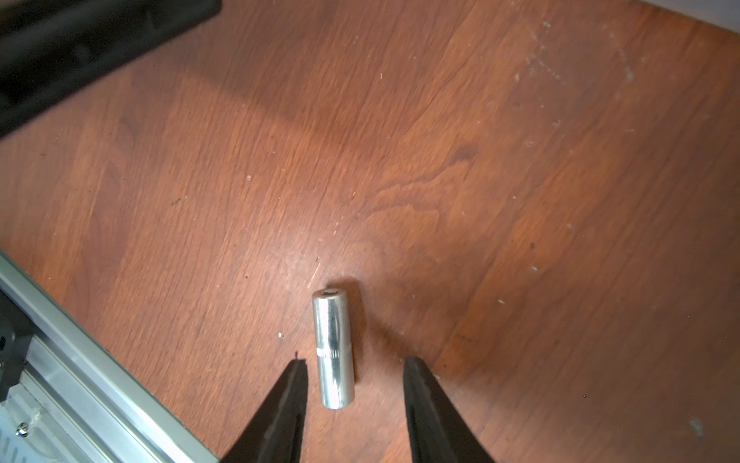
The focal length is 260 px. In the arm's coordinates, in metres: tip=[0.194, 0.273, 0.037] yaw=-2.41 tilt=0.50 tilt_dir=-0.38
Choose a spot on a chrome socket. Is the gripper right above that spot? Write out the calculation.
Chrome socket: at (333, 348)
Where the gripper would land: (374, 338)
Gap right in the image ≈ -0.017 m
Gap up in the image ≈ -0.001 m
Image right, in the arm's axes = (cos(yaw), sin(yaw)) = (cos(-2.41), sin(-2.41)) = (-0.744, -0.668)
Image up, in the arm's axes = (-sin(yaw), cos(yaw)) = (0.668, -0.744)
Move = gap right × image right + gap up × image up = -0.017 × (-0.744, -0.668) + (-0.001) × (0.668, -0.744) = (0.012, 0.012) m
Goal = tip + move = (0.194, 0.273) + (0.012, 0.012) = (0.206, 0.285) m
Distance to move = √(0.012² + 0.012²) = 0.017 m
Lined up (within 0.02 m)? 0.017 < 0.02, so yes
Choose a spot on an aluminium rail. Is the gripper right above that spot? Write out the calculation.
Aluminium rail: at (80, 381)
Where the gripper would land: (374, 338)
Gap right in the image ≈ -0.218 m
Gap up in the image ≈ -0.057 m
Image right, in the arm's axes = (cos(yaw), sin(yaw)) = (cos(-2.41), sin(-2.41)) = (-0.744, -0.668)
Image up, in the arm's axes = (-sin(yaw), cos(yaw)) = (0.668, -0.744)
Move = gap right × image right + gap up × image up = -0.218 × (-0.744, -0.668) + (-0.057) × (0.668, -0.744) = (0.124, 0.188) m
Goal = tip + move = (0.194, 0.273) + (0.124, 0.188) = (0.318, 0.461) m
Distance to move = √(0.124² + 0.188²) = 0.225 m
Lined up (within 0.02 m)? 0.225 ≥ 0.02, so no
